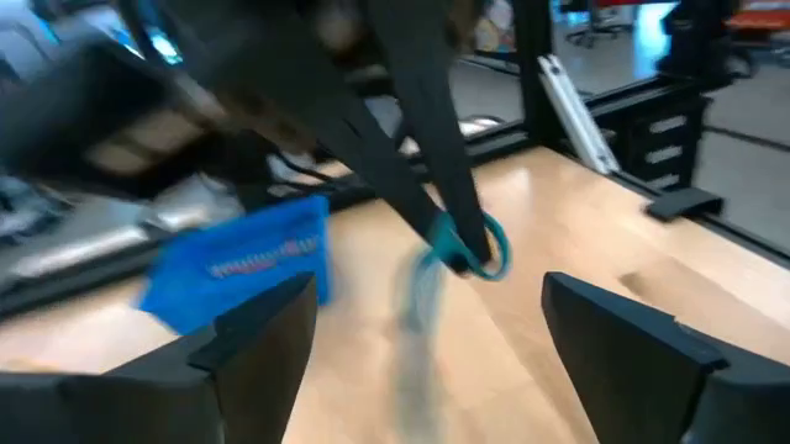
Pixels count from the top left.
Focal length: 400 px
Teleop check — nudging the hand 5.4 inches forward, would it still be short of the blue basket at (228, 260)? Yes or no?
Yes.
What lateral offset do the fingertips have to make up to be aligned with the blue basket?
Left: 7.2 inches.
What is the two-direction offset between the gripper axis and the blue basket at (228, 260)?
Left: 7.2 inches; down: 4.6 inches.
